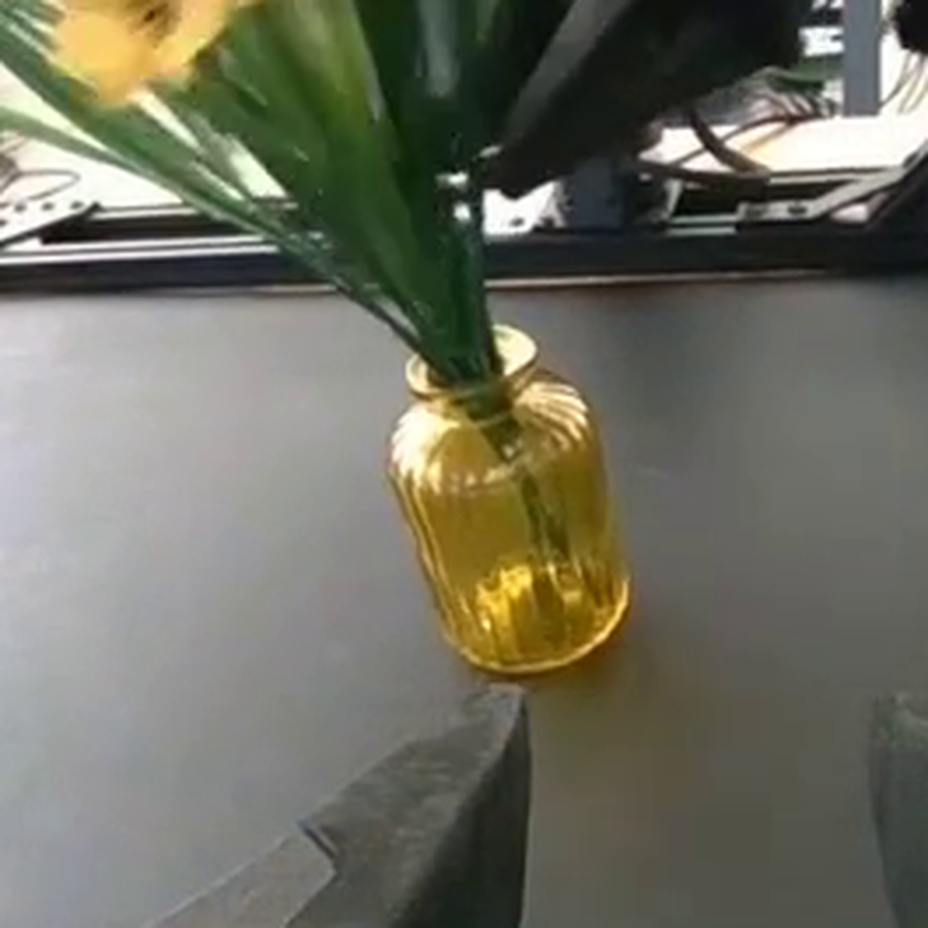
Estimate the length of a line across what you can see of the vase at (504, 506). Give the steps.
Real size: about 5.7 cm
Edge pixels: (414, 536), (604, 474)
Size in pixels = sqrt((604 - 414)^2 + (536 - 474)^2) = 200 px
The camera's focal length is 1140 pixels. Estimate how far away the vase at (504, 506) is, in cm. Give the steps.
Distance from the camera = focal length * real size / size in pixels = 1140 * 5.7 / 200 = 32.5 cm
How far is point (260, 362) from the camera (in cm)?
53.2
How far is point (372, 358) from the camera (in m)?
0.520
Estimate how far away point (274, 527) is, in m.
0.432
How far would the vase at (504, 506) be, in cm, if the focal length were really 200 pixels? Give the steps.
Distance from the camera = focal length * real size / size in pixels = 200 * 5.7 / 200 = 5.7 cm
